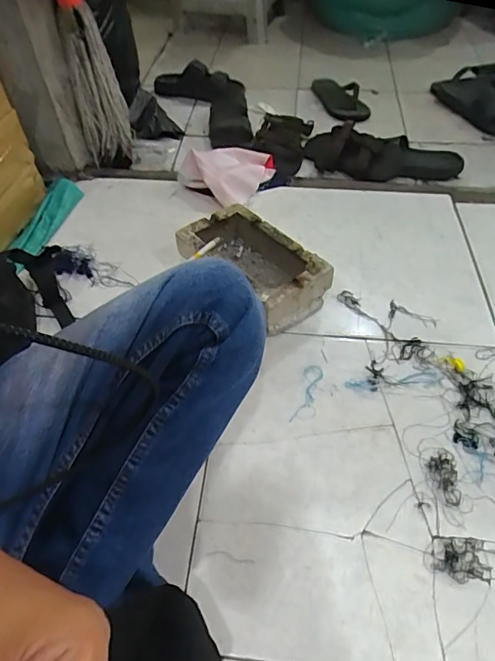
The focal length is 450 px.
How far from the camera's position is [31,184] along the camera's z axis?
809mm

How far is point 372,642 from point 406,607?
4.8 centimetres

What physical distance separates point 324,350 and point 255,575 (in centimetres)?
31.1

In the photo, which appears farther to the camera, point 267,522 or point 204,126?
point 204,126

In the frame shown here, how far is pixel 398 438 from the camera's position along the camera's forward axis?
555mm

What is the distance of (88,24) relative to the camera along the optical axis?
0.804 metres

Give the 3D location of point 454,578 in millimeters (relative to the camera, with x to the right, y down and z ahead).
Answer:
(215, 258, 454)

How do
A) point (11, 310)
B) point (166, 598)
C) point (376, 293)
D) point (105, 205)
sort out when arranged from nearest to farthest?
point (166, 598)
point (11, 310)
point (376, 293)
point (105, 205)

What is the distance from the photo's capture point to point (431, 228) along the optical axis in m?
0.753

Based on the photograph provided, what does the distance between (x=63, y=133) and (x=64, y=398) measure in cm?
69.5

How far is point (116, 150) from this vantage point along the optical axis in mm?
971

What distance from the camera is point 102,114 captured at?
2.985 ft

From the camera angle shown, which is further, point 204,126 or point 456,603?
point 204,126

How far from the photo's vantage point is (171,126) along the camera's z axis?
1179mm

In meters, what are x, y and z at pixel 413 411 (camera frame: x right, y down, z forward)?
(0.217, 0.106, 0.579)

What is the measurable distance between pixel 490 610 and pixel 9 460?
470 millimetres

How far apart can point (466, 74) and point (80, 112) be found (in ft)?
4.692

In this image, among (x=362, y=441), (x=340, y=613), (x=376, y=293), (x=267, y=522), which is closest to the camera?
(x=340, y=613)

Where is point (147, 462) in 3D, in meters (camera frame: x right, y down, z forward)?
(-0.081, 0.107, 0.360)

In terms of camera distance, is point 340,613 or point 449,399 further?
point 449,399

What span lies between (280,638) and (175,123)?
1.150m

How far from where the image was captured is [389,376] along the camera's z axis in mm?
610

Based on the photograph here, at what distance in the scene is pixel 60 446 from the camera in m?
0.344
